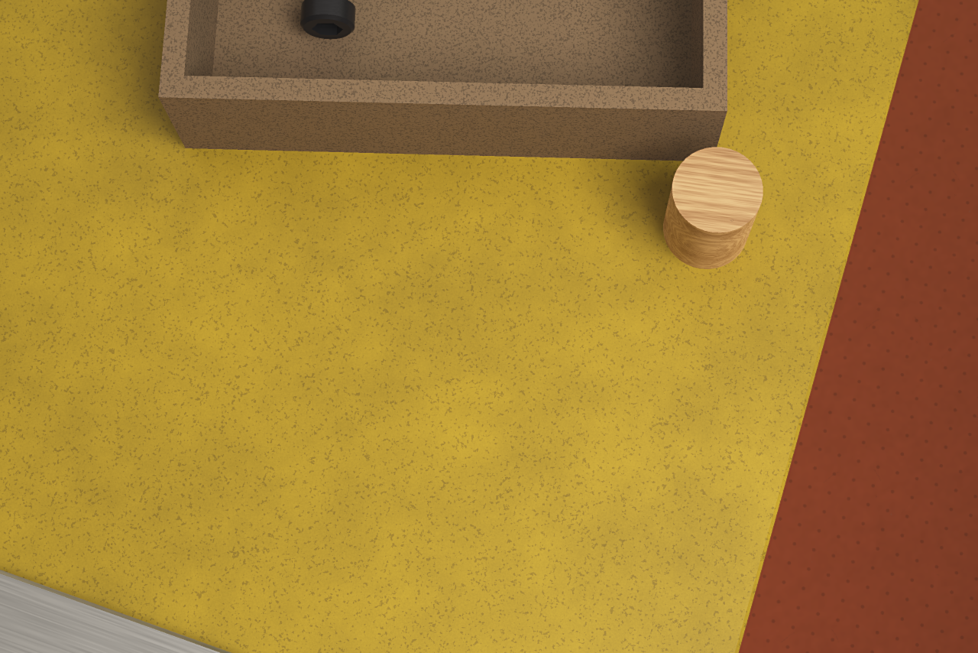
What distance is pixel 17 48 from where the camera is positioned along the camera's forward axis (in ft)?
3.32

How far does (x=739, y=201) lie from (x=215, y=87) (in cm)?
28.3

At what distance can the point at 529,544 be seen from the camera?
92.9cm

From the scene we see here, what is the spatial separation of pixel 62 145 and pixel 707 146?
36.7 centimetres

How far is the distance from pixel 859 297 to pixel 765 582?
335 millimetres

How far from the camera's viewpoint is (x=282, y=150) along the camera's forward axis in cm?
99.0

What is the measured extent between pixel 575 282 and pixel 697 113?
11.9 centimetres

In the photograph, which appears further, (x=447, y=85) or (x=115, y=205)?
(x=115, y=205)

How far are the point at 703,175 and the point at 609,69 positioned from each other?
0.379 feet

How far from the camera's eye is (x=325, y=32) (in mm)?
998

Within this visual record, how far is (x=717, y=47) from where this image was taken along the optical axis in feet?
3.02

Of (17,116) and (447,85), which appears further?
(17,116)

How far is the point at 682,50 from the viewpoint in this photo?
99.8cm

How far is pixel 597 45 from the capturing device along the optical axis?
1.00 metres

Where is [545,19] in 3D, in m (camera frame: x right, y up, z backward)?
(0.032, 0.177, -1.005)

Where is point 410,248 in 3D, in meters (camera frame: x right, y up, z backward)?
(-0.044, 0.044, -0.974)

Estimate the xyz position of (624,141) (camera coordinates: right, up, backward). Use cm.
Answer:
(7.5, 10.2, -95.9)

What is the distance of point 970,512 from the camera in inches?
73.46

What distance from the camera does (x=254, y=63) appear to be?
100.2cm

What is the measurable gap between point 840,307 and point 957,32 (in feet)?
1.19

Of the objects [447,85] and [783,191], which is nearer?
[447,85]
